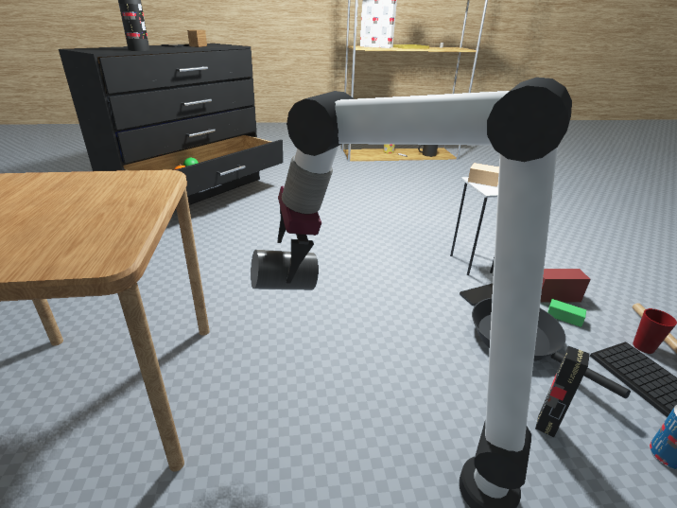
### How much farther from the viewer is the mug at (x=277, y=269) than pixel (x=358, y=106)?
0.182 m

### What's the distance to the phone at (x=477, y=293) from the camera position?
1.292 m

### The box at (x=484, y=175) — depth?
1.290 m

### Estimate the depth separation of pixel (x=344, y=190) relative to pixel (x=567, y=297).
0.753 m

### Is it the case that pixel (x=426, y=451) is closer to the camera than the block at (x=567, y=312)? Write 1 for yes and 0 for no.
1

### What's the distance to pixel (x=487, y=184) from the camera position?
1.299 m

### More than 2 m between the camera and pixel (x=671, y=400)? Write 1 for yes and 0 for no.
0

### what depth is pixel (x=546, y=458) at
0.830 m

